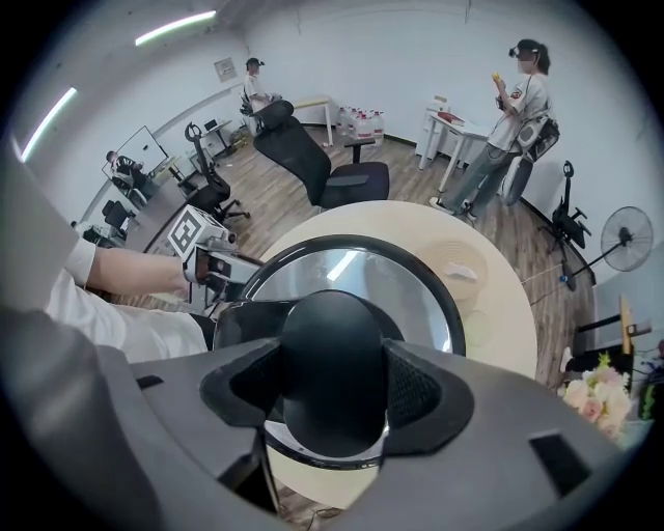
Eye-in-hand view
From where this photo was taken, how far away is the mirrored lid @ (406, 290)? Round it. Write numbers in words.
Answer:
fourteen centimetres
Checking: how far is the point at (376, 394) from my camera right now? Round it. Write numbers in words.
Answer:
eight centimetres
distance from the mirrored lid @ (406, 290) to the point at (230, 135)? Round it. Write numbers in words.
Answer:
five hundred twenty-five centimetres
